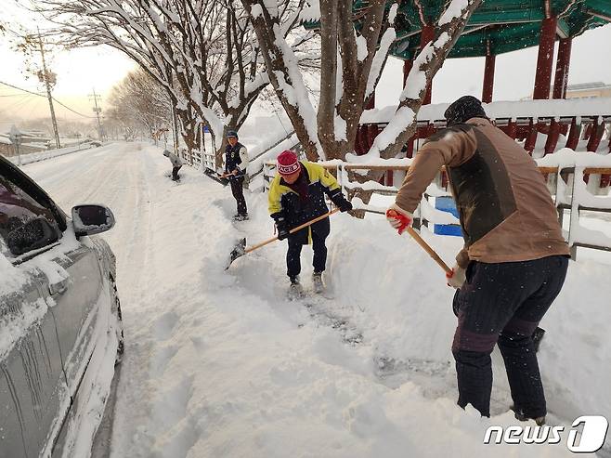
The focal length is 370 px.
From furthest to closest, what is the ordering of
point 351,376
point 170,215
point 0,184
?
1. point 170,215
2. point 351,376
3. point 0,184

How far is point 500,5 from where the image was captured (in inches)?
384

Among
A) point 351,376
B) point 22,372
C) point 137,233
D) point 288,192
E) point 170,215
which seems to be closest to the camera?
point 22,372

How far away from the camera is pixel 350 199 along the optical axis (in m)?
6.32

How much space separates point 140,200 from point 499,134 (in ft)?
34.3

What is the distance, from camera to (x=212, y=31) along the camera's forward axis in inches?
542

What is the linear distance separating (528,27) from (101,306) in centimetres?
1552

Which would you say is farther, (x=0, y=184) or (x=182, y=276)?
(x=182, y=276)

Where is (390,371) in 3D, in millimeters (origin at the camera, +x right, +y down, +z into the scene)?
(678, 1134, 2926)

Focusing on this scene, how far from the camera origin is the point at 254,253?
5512 mm

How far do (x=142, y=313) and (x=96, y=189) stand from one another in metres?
10.4

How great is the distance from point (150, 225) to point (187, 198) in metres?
2.58

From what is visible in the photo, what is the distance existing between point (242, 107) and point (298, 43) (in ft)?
11.4

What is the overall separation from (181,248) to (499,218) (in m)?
4.97

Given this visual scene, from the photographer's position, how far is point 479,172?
182 cm

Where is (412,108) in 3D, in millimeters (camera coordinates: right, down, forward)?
(1685, -1897, 5762)

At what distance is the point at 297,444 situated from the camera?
5.90 ft

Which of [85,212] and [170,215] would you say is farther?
[170,215]

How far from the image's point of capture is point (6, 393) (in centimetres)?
111

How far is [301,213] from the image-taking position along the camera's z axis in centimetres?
437

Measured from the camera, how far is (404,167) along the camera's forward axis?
462 centimetres

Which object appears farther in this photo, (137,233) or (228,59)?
(228,59)

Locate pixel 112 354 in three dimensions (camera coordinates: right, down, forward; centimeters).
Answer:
(-130, 84, 247)
